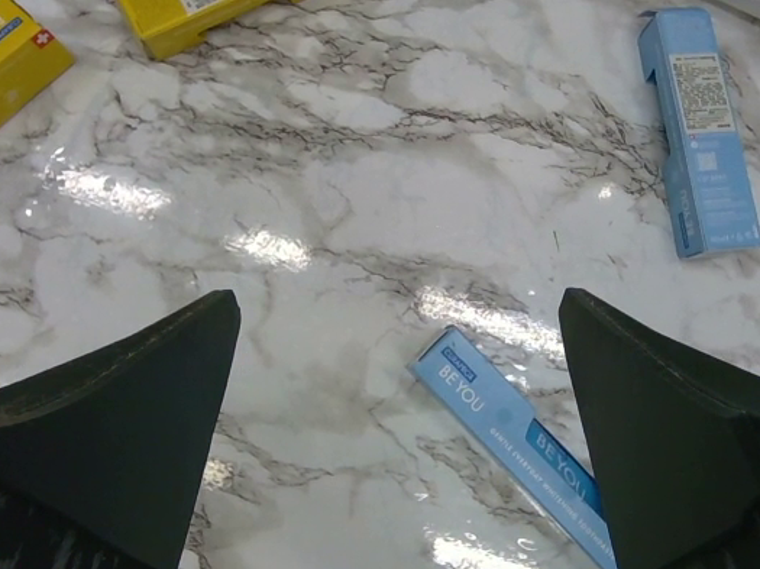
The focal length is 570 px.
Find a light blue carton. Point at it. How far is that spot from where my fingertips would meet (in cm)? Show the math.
Where the fingertips would meet: at (396, 304), depth ≈ 14.9 cm
Light blue carton: at (710, 196), depth ≈ 34.1 cm
Ahead = object depth − fingertip depth = 34.1 − 14.9 = 19.2 cm
Right of the fingertips ≈ 18.1 cm
Down from the fingertips ≈ -3.9 cm
Total distance = √(ahead² + right² + down²) = √(19.2² + 18.1² + (-3.9)²) = 26.7 cm
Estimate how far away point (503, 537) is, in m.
0.316
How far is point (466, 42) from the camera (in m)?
0.384
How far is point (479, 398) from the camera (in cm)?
29.6
